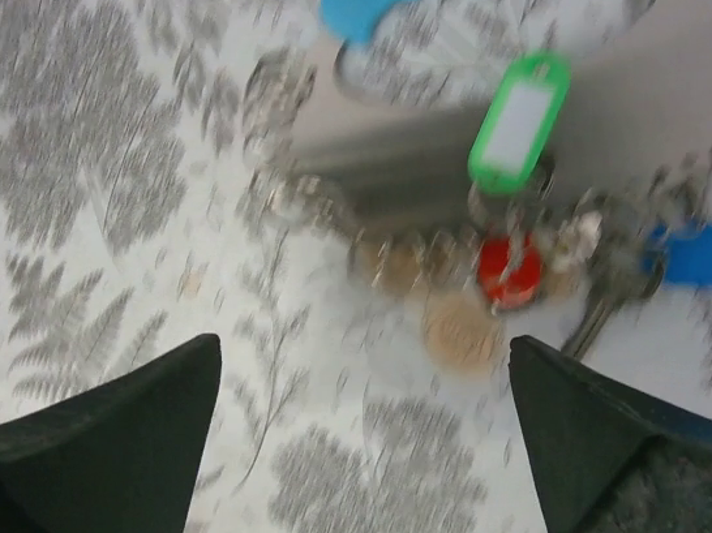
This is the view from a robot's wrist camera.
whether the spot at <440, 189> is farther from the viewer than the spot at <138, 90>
No
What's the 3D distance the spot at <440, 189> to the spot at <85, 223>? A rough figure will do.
About 159mm
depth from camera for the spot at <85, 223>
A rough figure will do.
About 233mm
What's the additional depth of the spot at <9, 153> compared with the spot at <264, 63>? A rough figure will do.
About 33mm
